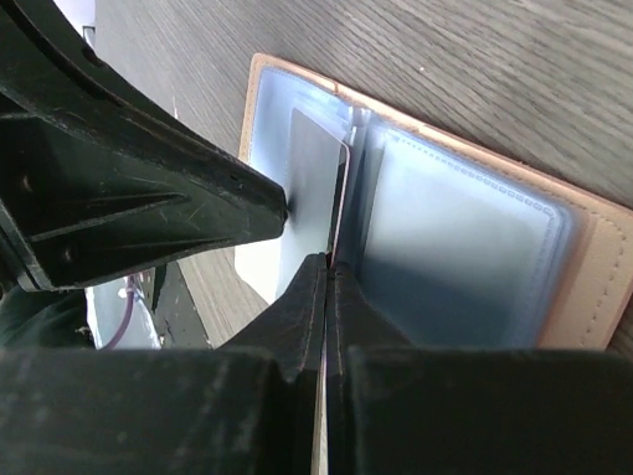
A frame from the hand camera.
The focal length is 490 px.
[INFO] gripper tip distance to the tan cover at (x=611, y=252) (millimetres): 82
